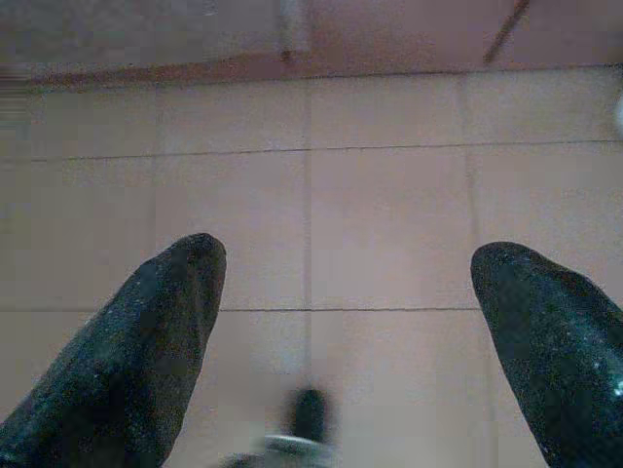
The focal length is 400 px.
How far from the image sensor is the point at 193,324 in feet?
0.26

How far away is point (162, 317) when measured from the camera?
0.07 m

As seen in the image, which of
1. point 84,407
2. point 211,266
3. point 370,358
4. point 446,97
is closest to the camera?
point 84,407

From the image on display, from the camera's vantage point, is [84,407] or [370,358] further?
[370,358]

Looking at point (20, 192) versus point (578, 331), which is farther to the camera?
point (20, 192)

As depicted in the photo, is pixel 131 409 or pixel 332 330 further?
pixel 332 330

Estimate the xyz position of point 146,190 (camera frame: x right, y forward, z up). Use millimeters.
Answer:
(-314, 754, 70)

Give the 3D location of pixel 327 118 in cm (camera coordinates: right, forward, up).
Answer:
(3.6, 75.1, 20.9)

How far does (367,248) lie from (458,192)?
196 mm

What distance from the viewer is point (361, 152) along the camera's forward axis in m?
0.73

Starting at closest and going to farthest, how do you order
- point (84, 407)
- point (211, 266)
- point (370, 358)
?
1. point (84, 407)
2. point (211, 266)
3. point (370, 358)

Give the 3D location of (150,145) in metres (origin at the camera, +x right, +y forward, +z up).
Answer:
(-0.315, 0.774, 0.161)

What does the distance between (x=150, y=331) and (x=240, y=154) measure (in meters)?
0.71

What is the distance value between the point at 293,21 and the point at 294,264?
15.21 inches

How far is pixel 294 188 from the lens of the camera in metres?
0.72

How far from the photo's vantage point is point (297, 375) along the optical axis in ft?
2.12

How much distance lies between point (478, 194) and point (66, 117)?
0.84 metres

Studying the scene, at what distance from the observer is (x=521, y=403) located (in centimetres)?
8.0

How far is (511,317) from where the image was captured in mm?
82

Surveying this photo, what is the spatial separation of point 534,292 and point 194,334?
0.07 meters

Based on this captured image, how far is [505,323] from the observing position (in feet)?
0.28

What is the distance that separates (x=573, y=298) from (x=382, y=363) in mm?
621

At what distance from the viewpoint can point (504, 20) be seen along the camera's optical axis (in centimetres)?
60.3
